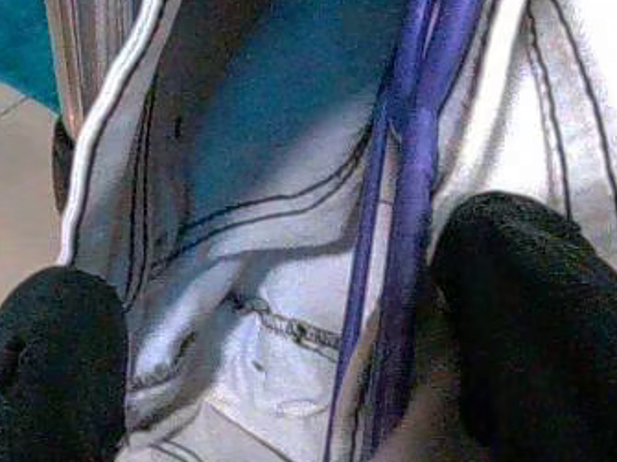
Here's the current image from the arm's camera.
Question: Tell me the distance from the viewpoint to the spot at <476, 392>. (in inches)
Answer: Somewhere near 3.5 in.

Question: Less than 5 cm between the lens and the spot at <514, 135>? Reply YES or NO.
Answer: NO

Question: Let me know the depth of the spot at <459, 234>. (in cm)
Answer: About 9.5 cm from the camera.

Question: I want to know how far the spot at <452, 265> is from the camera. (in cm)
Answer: The depth is 9.5 cm.

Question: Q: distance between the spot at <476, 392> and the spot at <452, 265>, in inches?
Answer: They're about 0.6 in apart.

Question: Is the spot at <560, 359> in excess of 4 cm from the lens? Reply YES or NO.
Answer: YES

